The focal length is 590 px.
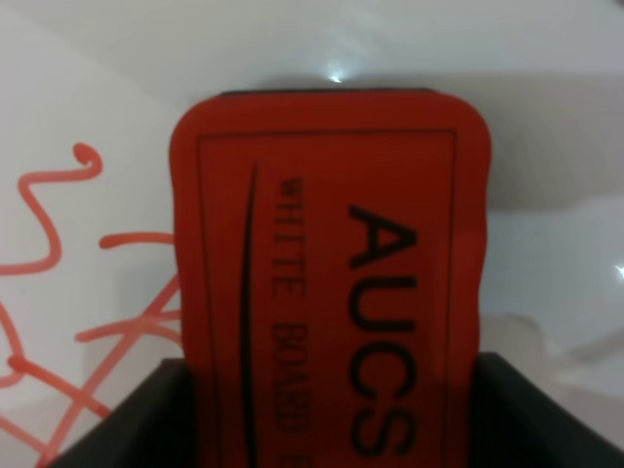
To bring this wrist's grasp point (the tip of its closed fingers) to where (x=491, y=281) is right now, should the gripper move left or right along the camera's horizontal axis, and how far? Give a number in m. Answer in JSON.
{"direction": "right", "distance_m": 0.041}

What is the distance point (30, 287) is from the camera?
0.145 m

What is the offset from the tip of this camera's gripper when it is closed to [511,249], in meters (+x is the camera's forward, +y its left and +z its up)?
(0.025, -0.045, 0.026)

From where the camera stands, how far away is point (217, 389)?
10.9 cm

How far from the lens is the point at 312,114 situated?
101 millimetres

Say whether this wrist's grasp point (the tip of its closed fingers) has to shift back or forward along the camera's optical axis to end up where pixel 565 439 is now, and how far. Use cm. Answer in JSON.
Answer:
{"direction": "back", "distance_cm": 3.6}

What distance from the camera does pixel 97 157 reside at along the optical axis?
137 millimetres

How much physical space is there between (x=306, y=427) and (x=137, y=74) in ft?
0.273

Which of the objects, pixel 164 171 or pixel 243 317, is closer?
pixel 243 317

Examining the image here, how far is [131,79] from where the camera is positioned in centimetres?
13.3

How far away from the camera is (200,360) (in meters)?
0.109

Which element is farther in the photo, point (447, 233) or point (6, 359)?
point (6, 359)

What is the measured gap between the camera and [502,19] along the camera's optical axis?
0.429ft

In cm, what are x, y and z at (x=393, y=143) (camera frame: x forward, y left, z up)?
(10.1, -1.3, 1.6)

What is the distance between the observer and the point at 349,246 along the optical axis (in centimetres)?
10.4

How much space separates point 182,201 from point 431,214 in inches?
1.70

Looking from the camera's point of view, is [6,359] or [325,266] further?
[6,359]

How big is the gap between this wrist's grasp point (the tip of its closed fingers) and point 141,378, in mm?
56

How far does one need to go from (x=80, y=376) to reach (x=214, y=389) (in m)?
0.059

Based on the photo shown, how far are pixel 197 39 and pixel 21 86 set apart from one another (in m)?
0.041

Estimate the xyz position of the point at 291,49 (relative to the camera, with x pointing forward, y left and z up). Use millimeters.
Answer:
(131, 5, 41)

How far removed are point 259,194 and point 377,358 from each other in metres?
0.037

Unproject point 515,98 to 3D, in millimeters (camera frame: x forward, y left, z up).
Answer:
(136, -45, 31)

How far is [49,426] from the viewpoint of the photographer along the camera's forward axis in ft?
0.507
